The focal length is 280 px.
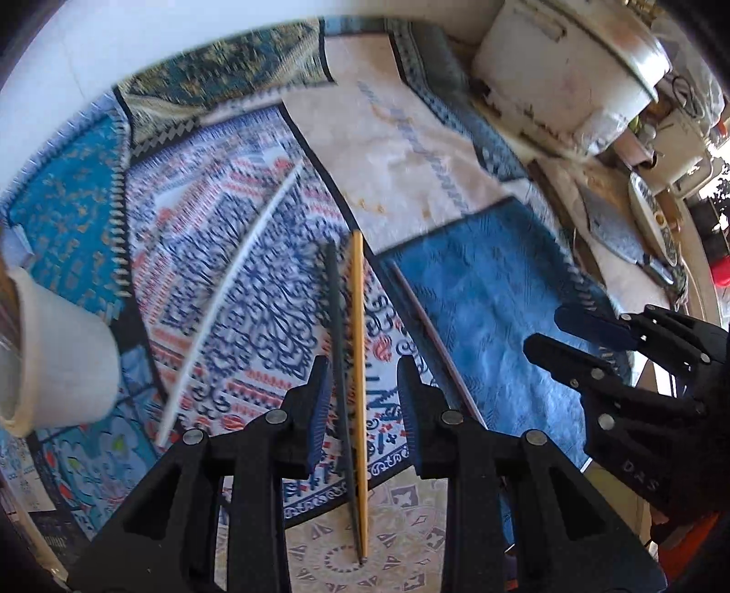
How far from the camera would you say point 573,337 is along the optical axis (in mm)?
217

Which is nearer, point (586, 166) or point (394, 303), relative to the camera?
point (394, 303)

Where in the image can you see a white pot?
(570, 78)

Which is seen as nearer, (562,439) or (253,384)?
(253,384)

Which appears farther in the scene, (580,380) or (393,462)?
(393,462)

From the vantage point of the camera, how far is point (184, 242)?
17.1 cm

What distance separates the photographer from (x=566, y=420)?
0.633 ft

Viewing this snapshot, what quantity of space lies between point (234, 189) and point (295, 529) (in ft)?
0.82

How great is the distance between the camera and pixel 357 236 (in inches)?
7.73

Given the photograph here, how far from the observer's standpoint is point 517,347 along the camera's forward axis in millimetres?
202

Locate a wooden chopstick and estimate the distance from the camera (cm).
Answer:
(358, 365), 17.2 cm

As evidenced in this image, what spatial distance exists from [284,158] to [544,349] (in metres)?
0.23

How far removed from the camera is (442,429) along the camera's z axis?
7.3cm

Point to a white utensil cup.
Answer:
(59,361)

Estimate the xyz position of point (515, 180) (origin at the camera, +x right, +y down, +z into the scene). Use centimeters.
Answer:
(16.3, -12.3, 25.6)

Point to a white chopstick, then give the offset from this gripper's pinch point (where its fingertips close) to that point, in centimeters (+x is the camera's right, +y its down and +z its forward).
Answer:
[219,299], offset (-9.6, -3.1, 3.5)

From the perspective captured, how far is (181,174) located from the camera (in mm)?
185

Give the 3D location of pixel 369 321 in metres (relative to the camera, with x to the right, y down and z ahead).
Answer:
(0.003, 0.018, 0.183)

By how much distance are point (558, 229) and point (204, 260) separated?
1.128ft

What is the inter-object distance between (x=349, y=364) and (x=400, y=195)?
0.453ft

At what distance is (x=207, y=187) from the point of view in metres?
0.18
